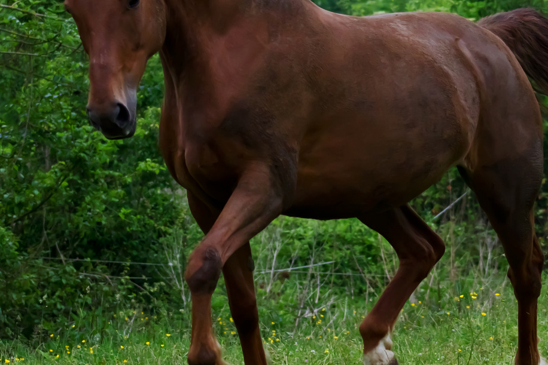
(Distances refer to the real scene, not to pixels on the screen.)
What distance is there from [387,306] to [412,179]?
850 mm

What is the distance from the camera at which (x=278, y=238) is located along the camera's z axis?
21192 mm

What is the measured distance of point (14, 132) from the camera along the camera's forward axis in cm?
1850

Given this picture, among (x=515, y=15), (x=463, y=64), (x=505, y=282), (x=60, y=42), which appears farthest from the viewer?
(x=505, y=282)

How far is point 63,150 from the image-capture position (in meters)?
18.4

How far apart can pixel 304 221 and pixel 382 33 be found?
49.2 feet

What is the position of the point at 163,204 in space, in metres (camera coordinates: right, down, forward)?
(-1.11, 0.22, 21.24)

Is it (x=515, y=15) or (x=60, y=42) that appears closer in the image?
(x=515, y=15)

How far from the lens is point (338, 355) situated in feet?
48.1

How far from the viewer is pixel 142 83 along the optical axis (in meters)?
21.6

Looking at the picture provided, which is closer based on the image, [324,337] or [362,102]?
[362,102]

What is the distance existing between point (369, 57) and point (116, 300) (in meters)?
9.68

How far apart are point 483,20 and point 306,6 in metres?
3.60

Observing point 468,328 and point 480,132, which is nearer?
point 480,132

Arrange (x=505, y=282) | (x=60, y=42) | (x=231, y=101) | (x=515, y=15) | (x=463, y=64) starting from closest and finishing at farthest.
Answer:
(x=231, y=101)
(x=463, y=64)
(x=515, y=15)
(x=60, y=42)
(x=505, y=282)

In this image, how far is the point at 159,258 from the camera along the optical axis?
21.2 metres

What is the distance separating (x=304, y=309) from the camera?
20.2 m

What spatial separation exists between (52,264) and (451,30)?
849cm

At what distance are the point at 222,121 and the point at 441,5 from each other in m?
18.0

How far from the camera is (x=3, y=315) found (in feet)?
59.8

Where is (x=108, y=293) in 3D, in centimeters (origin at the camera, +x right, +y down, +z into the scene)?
(-157, 106, 2002)

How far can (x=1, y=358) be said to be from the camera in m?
16.3

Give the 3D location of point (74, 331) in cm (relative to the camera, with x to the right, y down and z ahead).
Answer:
(-173, 129, 1824)
